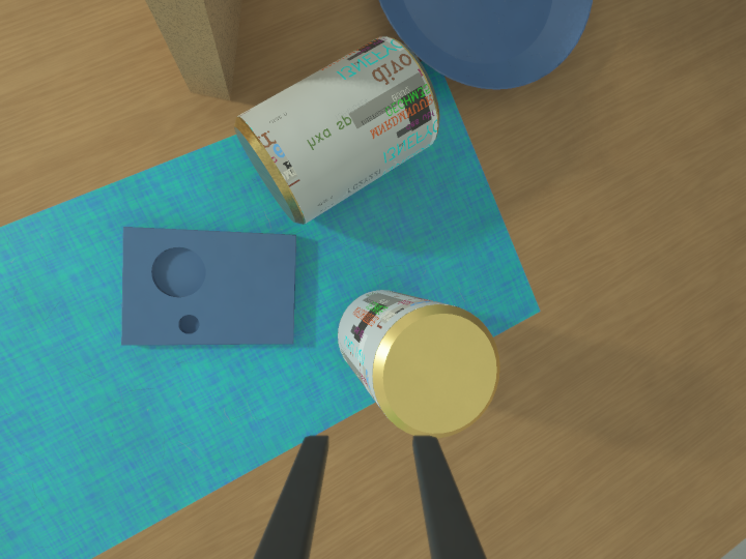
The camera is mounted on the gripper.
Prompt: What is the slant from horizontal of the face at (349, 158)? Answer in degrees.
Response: 34 deg.

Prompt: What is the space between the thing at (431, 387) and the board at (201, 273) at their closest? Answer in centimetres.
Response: 3.2 centimetres.

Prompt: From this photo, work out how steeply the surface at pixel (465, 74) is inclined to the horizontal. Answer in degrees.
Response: 32 deg.

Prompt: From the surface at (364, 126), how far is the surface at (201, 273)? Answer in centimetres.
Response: 14.6 centimetres.

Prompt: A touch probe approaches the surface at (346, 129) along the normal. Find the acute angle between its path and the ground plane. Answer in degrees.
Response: 80 deg.

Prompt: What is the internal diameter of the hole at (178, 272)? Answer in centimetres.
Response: 3.3 centimetres.

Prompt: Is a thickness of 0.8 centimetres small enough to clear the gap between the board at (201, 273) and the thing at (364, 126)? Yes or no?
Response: Yes.

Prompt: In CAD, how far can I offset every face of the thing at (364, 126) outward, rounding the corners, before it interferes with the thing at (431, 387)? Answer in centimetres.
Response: 6.4 centimetres.

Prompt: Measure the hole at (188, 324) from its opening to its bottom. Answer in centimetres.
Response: 0.6 centimetres.

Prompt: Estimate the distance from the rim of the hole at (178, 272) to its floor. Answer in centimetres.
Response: 0.5 centimetres.

